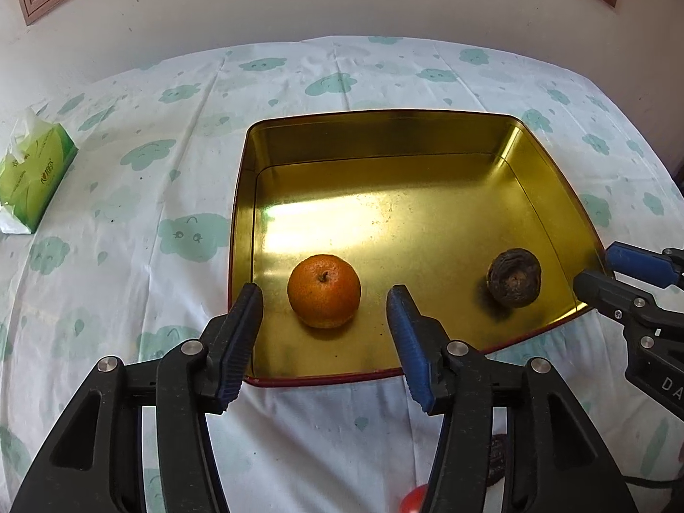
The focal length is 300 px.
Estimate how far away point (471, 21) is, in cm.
48.8
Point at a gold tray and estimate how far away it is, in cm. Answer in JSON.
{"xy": [370, 137], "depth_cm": 23.4}
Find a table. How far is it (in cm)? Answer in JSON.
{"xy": [129, 186], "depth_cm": 24.6}
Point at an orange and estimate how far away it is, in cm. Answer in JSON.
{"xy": [324, 291], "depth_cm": 15.0}
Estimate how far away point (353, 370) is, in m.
0.153
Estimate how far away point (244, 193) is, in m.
0.186
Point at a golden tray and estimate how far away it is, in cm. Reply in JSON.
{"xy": [245, 157], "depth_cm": 19.1}
